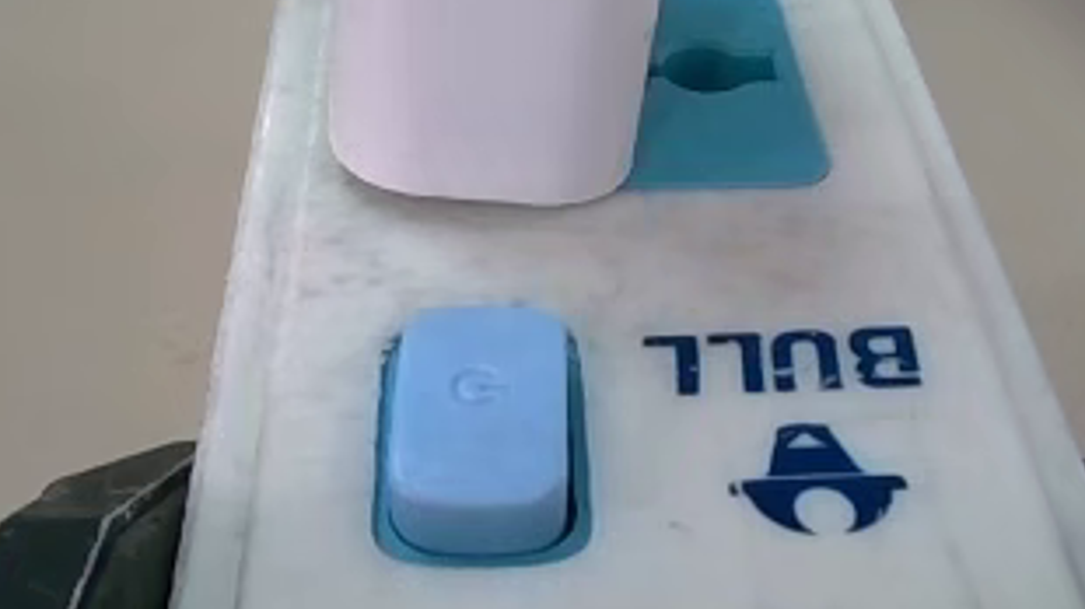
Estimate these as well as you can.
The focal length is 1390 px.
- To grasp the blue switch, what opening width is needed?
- 11 millimeters or so.
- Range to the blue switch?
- The depth is 79 millimeters.
